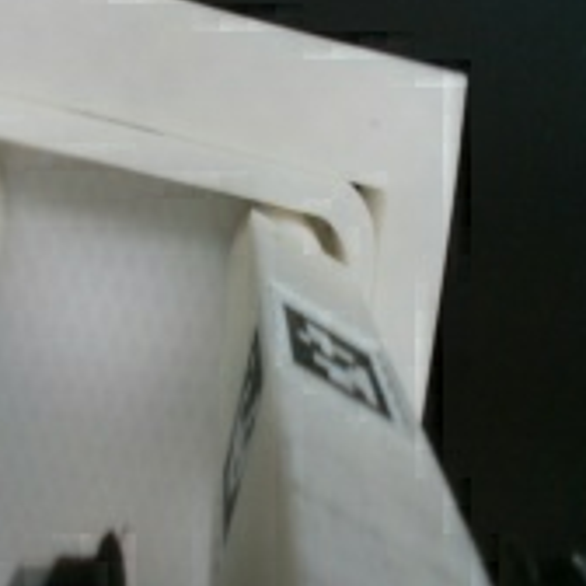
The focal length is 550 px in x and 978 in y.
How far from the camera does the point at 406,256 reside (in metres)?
0.167

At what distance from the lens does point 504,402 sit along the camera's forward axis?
211 millimetres

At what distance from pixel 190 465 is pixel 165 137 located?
72 mm

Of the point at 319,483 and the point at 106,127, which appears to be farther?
the point at 106,127

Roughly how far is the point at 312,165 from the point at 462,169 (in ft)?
0.212

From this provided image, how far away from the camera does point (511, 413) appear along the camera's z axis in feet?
0.696

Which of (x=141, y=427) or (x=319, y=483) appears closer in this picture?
(x=319, y=483)

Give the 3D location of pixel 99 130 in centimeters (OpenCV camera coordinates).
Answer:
(-5.3, -2.5, 15.0)

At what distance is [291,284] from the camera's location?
11.1 centimetres

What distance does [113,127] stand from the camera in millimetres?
151

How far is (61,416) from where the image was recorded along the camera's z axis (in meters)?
0.186

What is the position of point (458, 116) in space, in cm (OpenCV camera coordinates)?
(4.9, -2.9, 16.4)

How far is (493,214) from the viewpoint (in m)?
0.200

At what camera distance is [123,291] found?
7.20 inches

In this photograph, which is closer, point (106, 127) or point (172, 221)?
point (106, 127)

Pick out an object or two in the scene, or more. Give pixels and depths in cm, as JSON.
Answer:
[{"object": "tagged leg", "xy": [340, 444], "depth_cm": 8.3}]

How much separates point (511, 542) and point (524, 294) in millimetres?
57
